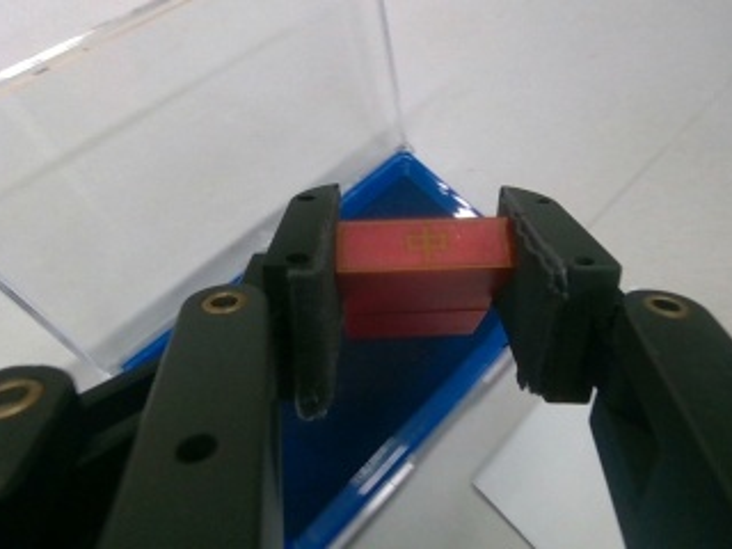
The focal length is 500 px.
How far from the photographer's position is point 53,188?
0.133 m

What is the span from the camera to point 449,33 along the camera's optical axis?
25.6 cm

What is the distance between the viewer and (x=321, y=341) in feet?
0.277

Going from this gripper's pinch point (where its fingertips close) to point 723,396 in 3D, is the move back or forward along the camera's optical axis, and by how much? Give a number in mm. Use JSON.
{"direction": "back", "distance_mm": 49}

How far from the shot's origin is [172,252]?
7.43 inches

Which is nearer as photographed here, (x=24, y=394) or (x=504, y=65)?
(x=24, y=394)

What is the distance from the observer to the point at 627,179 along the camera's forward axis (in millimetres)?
223

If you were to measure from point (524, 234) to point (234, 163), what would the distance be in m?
0.137

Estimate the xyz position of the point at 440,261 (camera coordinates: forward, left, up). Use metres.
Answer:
(0.099, -0.015, 0.003)

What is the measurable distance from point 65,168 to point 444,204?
12.4 cm

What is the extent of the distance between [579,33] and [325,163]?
0.165 m

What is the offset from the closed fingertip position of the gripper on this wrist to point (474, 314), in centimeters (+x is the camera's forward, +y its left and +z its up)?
(0.9, -1.7, -1.4)

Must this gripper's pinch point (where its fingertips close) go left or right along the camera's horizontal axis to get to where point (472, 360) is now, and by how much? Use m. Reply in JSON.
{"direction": "right", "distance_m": 0.027}

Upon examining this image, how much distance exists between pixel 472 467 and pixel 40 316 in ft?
0.473

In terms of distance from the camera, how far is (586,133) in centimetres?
23.3

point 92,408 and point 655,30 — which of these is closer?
point 92,408

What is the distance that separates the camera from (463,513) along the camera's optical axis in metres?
0.158

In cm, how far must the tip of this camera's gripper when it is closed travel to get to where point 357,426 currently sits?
7.0

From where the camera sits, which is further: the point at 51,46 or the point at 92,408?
the point at 51,46

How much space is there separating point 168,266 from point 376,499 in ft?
0.367

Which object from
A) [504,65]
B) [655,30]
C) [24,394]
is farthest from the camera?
[655,30]

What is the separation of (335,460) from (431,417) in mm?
32

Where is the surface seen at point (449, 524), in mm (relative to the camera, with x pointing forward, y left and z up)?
(156, -27, -80)

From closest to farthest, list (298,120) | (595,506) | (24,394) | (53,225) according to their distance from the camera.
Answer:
1. (24,394)
2. (53,225)
3. (595,506)
4. (298,120)

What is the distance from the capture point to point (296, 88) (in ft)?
0.642

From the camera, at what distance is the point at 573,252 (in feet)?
0.269

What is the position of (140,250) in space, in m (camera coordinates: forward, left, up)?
(0.178, 0.079, 0.009)
